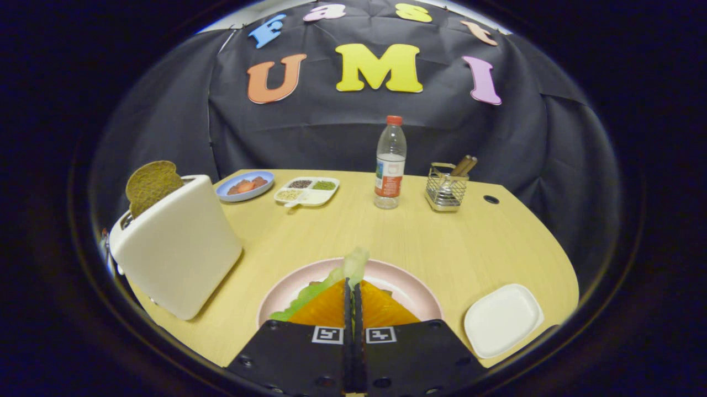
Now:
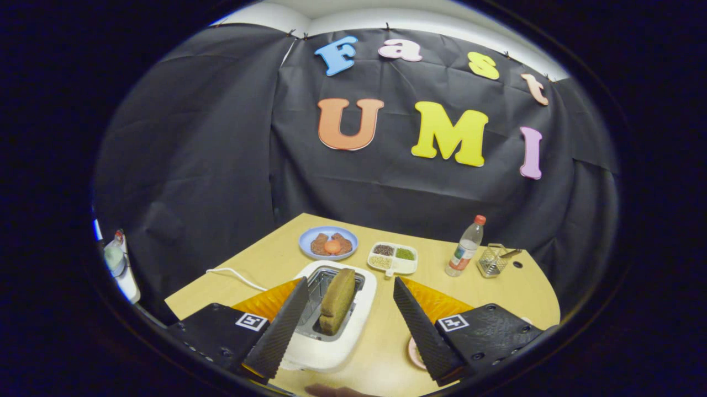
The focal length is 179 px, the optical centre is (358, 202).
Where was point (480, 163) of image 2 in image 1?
[418, 89]
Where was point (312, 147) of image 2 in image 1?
[243, 107]
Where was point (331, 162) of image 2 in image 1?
[261, 116]
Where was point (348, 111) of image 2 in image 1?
[274, 69]
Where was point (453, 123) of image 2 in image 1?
[378, 57]
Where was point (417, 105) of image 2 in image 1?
[338, 48]
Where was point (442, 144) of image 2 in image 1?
[368, 76]
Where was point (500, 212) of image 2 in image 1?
[456, 139]
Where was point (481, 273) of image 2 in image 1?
[430, 205]
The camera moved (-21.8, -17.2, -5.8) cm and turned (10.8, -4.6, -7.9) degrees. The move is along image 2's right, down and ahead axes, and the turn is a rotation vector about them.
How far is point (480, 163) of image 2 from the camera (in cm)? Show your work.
In image 1: (418, 89)
Lens distortion: too large to triangulate
Depth ≈ 68.3 cm
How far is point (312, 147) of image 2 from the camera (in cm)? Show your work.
In image 1: (243, 107)
Lens distortion: too large to triangulate
Depth ≈ 81.0 cm
